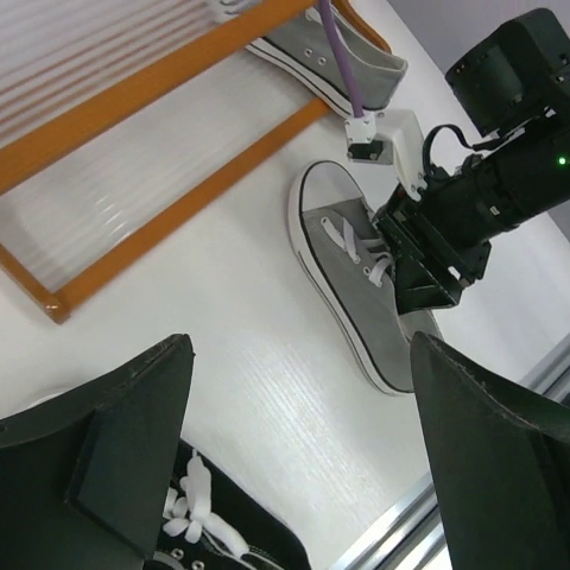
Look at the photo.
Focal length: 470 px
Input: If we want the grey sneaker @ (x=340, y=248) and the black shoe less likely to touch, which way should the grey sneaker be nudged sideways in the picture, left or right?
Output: Right
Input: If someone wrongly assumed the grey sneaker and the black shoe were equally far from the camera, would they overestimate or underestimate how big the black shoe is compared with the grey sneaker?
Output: Overestimate
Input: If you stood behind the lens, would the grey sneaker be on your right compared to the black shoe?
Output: Yes
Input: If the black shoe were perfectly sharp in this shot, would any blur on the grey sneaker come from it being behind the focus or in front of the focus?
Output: Behind the focus
